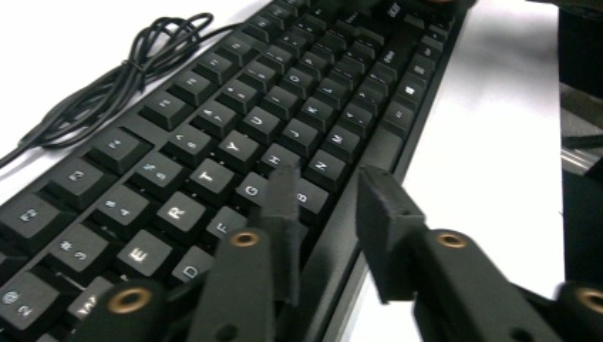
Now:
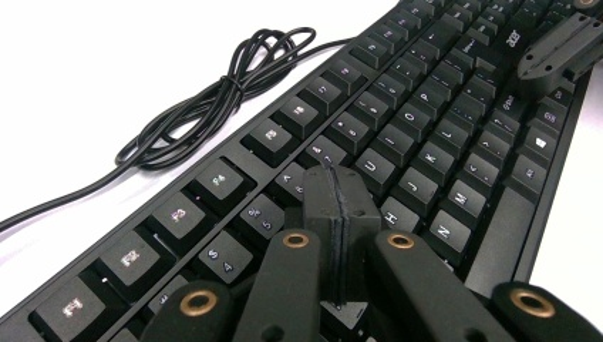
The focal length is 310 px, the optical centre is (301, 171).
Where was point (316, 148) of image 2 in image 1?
[207, 111]
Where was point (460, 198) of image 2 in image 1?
[337, 139]
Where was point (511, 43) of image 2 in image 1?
[392, 14]
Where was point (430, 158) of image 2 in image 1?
[311, 110]
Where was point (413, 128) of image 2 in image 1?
[297, 87]
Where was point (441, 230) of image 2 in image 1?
[319, 164]
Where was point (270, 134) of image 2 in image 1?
[164, 103]
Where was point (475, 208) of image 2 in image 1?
[350, 146]
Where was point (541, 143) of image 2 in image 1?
[410, 90]
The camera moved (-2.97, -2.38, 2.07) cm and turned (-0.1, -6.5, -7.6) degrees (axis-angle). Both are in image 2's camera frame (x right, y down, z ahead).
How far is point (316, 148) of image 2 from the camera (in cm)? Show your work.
In image 1: (207, 111)
Lens distortion: small
With the camera's turn undone = (207, 111) rotated by (0.1, 6.5, 7.6) degrees = (253, 103)
Disparity in x = 253 − 316 = -63 px
Pixels from centre = 253 − 301 = -48 px
Depth = (focal length × move right − pixels from centre × move ahead) / disparity = (310 × (-2.97) − (-48) × 2.07) / (-63) = (-920.7 − (-99.36)) / (-63) = -821.34 / (-63) = 13.0 cm
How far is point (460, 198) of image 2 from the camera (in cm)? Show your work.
In image 1: (337, 139)
Lens distortion: small
With the camera's turn undone = (337, 139) rotated by (0.1, 6.5, 7.6) degrees = (377, 145)
Disparity in x = 377 − 460 = -83 px
Pixels from centre = 377 − 301 = 76 px
Depth = (focal length × move right − pixels from centre × move ahead) / disparity = (310 × (-2.97) − 76 × 2.07) / (-83) = (-920.7 − 157.32) / (-83) = -1078.02 / (-83) = 13.0 cm
